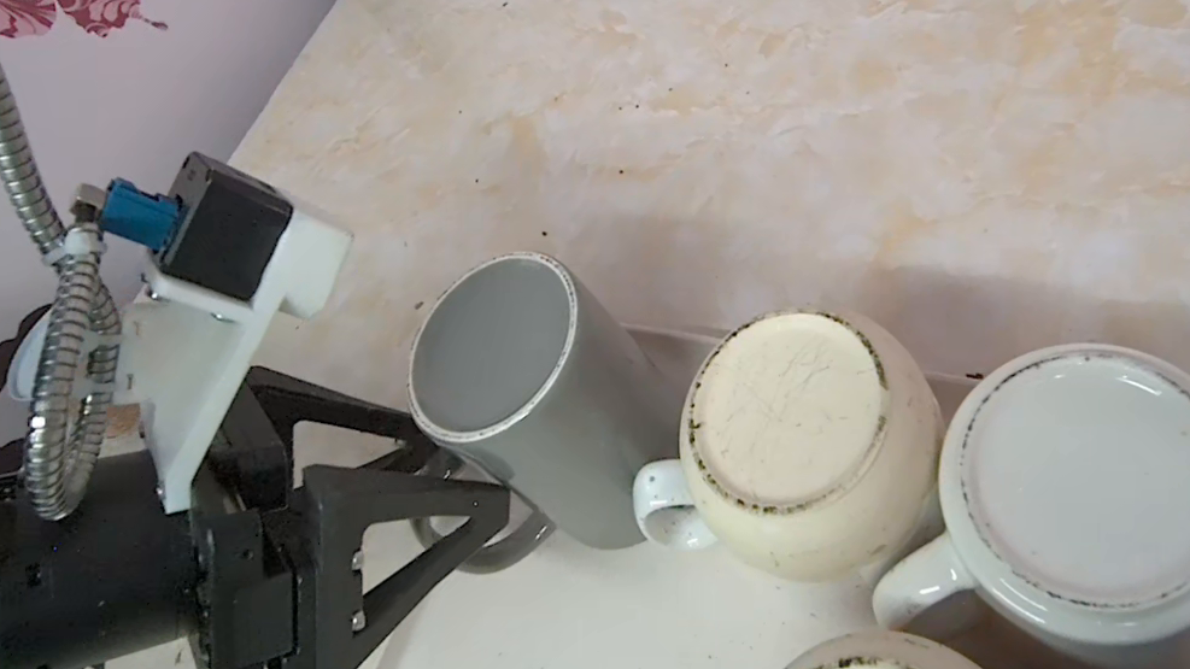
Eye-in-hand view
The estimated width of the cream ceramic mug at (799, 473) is 8.3 centimetres.
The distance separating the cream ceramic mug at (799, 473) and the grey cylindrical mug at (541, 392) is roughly 9.2 centimetres.
